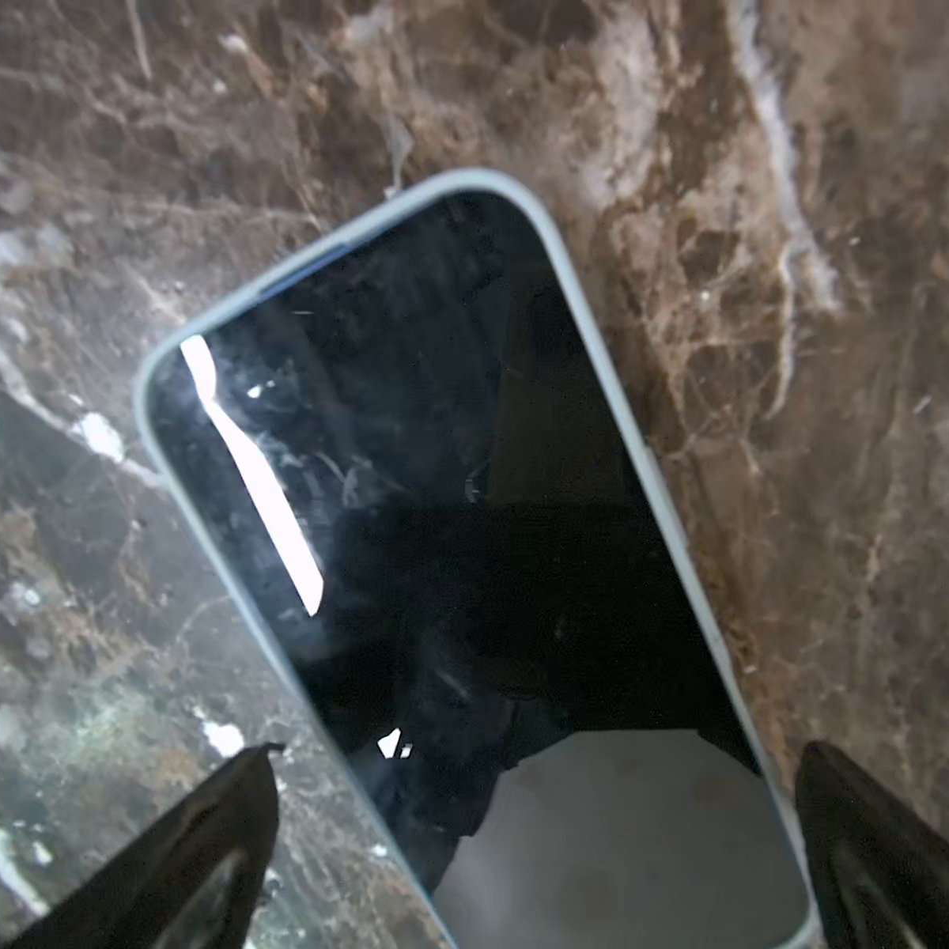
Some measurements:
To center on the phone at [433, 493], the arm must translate left.
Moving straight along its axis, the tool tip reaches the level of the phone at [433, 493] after 0.9in.
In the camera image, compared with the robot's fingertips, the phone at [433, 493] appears higher.
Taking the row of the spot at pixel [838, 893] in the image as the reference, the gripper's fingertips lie above it.
